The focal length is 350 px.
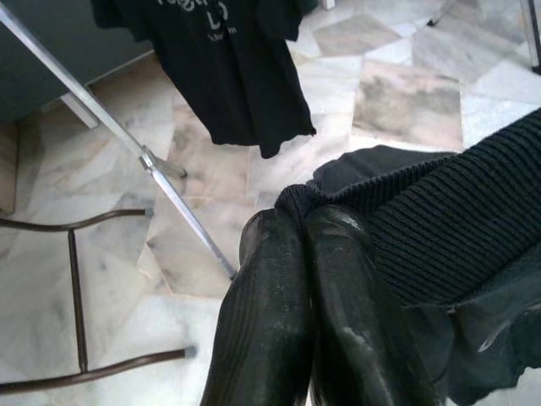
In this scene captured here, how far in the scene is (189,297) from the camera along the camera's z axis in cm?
89.5

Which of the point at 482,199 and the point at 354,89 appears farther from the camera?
the point at 354,89

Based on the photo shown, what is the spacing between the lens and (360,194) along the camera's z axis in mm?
94

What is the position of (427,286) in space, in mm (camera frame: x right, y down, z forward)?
(43, 24, 97)

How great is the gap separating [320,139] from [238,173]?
27.9 cm

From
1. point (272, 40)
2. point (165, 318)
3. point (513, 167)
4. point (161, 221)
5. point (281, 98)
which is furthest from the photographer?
point (161, 221)

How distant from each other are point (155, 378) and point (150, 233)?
1.344ft

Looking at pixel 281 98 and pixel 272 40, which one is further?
pixel 281 98

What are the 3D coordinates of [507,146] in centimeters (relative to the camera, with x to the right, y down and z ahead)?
(5.6, -1.4, 8.3)

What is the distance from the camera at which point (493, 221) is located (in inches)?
3.55

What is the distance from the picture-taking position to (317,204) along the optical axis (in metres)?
0.092

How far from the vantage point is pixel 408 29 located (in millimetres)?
1250

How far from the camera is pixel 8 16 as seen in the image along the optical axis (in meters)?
0.486

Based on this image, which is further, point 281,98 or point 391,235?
point 281,98

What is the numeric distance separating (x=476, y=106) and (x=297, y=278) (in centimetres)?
114.5

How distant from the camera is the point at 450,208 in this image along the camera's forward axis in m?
0.089

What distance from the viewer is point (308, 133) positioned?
0.847 metres

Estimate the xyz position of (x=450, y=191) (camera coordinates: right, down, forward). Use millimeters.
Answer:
(45, -3, 88)

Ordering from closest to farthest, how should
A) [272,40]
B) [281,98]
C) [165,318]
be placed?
[272,40]
[281,98]
[165,318]

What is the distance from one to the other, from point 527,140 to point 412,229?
3.4 cm

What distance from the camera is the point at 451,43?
115.9cm

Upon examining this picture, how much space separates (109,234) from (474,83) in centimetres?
123.0

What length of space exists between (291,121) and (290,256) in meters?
0.754
